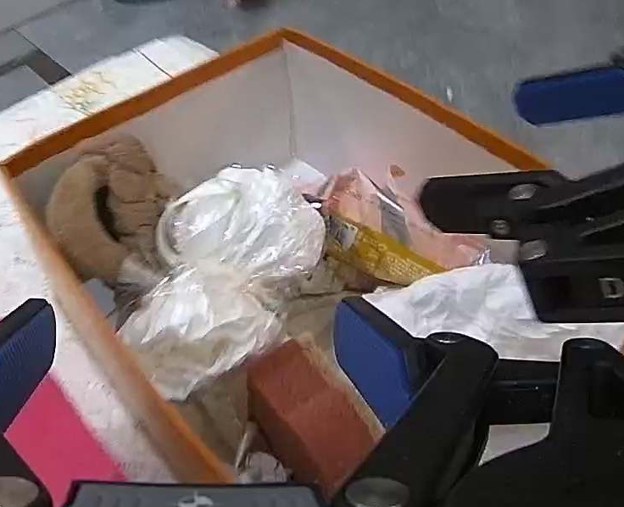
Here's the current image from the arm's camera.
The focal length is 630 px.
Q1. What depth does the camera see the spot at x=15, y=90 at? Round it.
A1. 1.29 m

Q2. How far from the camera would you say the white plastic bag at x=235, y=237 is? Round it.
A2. 0.27 m

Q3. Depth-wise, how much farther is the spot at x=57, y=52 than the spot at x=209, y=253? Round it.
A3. 1.13 m

